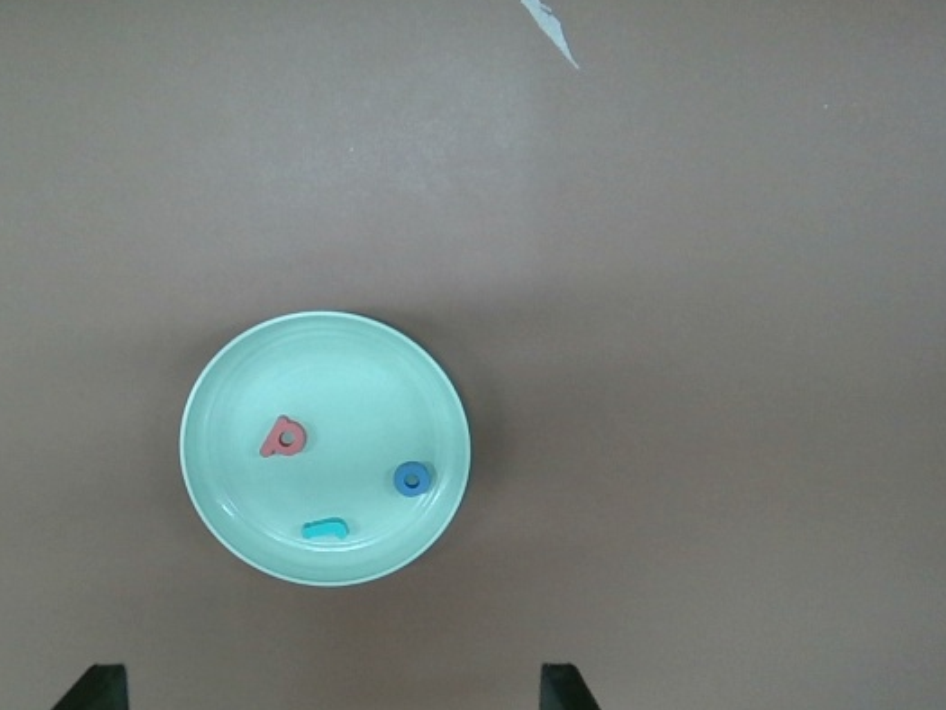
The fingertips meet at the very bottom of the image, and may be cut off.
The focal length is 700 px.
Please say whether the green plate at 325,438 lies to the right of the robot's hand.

no

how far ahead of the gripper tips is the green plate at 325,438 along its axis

0.34m

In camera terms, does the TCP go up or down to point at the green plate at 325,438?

up

